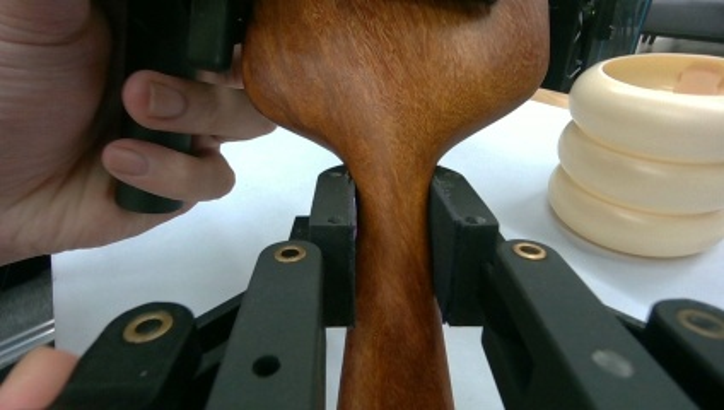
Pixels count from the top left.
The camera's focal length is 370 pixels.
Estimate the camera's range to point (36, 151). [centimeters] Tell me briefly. Close to 12.4 cm.
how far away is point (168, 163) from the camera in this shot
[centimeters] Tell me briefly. Roughly 14.0 cm.
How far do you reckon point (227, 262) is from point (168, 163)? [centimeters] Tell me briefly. About 12.7 cm apart.
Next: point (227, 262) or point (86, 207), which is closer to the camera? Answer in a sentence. Point (86, 207) is closest.
